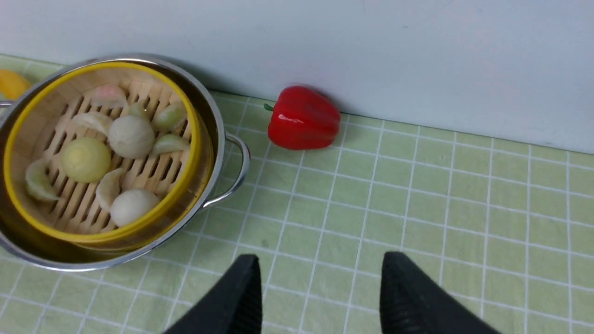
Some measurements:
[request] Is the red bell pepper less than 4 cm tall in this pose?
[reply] no
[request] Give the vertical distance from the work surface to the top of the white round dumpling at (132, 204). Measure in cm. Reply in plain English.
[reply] It reaches 8.6 cm.
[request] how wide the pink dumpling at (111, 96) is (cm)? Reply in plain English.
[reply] About 2.7 cm across.
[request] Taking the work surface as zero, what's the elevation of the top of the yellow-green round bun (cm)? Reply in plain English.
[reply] Its top is 10.2 cm up.
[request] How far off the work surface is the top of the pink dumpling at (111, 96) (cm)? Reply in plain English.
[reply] Its top is 7.8 cm up.
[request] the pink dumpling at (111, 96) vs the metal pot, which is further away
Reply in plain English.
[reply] That's the pink dumpling.
